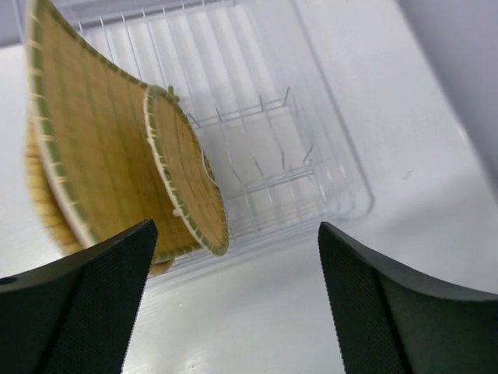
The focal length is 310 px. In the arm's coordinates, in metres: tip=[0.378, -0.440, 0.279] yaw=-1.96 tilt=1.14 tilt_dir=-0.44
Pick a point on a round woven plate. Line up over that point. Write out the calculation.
Round woven plate: pixel (180, 160)
Where the gripper would land: (225, 246)
Gap right in the image: about -0.043 m
Gap up in the image: about 0.071 m
Image right, in the arm's axes = (cos(yaw), sin(yaw)) = (cos(-1.96), sin(-1.96)) = (-0.379, -0.925)
Image up, in the arm's axes = (-sin(yaw), cos(yaw)) = (0.925, -0.379)
Move = gap right * image right + gap up * image up = -0.043 * (-0.379, -0.925) + 0.071 * (0.925, -0.379) = (0.082, 0.013) m
Target = tip + move = (0.378, -0.440) + (0.082, 0.013) = (0.460, -0.427) m
Distance to move = sqrt(0.082^2 + 0.013^2) = 0.083 m
Lined up already (within 0.02 m)? 0.083 >= 0.02, so no
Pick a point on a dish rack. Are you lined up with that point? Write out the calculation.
Dish rack: pixel (243, 68)
Where the gripper would land: (225, 246)
Gap right in the image: about 0.021 m
Gap up in the image: about 0.266 m
Image right, in the arm's axes = (cos(yaw), sin(yaw)) = (cos(-1.96), sin(-1.96)) = (-0.379, -0.925)
Image up, in the arm's axes = (-sin(yaw), cos(yaw)) = (0.925, -0.379)
Move = gap right * image right + gap up * image up = 0.021 * (-0.379, -0.925) + 0.266 * (0.925, -0.379) = (0.238, -0.120) m
Target = tip + move = (0.378, -0.440) + (0.238, -0.120) = (0.616, -0.560) m
Distance to move = sqrt(0.238^2 + (-0.120)^2) = 0.267 m
Lined up (within 0.02 m)? 0.267 >= 0.02, so no
